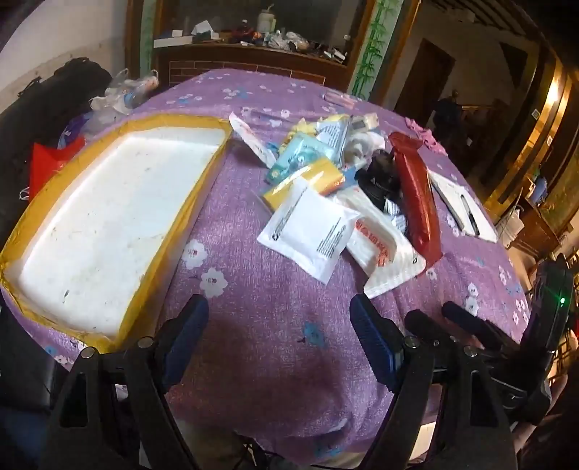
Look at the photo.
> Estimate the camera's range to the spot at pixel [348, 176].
Its depth is about 252 mm.
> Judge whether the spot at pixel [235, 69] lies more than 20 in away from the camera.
Yes.
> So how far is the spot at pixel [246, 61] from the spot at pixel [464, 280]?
About 1324 mm.
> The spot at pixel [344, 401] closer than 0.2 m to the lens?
Yes.
